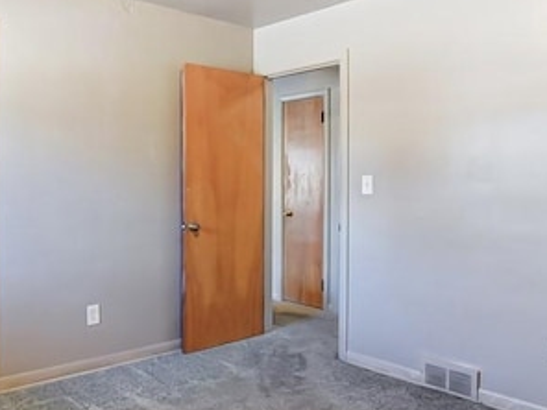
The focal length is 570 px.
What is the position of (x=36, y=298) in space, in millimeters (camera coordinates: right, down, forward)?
(-1358, 529, 3164)

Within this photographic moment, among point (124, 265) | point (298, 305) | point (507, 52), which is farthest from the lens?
point (298, 305)

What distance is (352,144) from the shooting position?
3.65 metres

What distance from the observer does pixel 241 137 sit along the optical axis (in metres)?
4.05

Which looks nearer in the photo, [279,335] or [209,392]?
[209,392]

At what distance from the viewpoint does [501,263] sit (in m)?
3.05

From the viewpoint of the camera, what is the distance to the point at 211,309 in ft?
12.9

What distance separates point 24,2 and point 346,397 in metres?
2.79

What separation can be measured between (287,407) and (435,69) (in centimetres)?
199

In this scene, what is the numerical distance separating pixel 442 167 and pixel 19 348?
8.39 ft

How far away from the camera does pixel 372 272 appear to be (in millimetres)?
3604

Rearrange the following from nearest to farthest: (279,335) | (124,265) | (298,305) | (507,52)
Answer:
(507,52), (124,265), (279,335), (298,305)

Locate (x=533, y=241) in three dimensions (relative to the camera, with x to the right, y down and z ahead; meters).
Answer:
(1.25, 0.17, 2.93)

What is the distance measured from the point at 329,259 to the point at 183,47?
2435 millimetres

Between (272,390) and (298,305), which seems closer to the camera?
(272,390)

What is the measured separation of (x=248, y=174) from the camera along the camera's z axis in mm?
4125

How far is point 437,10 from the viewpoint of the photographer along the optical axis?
3220 mm

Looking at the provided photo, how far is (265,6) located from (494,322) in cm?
230

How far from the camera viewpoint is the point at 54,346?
3.26m

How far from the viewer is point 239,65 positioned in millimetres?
4182

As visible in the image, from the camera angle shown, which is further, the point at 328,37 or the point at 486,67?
the point at 328,37

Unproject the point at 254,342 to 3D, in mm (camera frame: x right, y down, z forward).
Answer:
(-154, 964, 4108)

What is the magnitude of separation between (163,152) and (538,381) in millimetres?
2460
